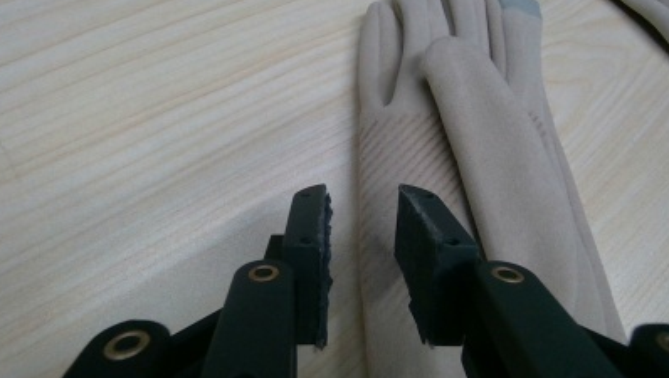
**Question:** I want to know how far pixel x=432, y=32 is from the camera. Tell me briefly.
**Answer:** 6.7 inches.

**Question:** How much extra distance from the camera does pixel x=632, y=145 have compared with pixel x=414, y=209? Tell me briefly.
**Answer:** Roughly 3.1 inches.

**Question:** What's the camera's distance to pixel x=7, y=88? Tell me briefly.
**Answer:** Somewhere near 5.2 inches.

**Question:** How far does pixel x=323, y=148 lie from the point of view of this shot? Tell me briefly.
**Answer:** That's 5.6 inches.

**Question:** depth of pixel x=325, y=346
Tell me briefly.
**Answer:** Around 4.5 inches.

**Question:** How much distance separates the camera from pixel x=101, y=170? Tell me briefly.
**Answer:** Maybe 5.0 inches.

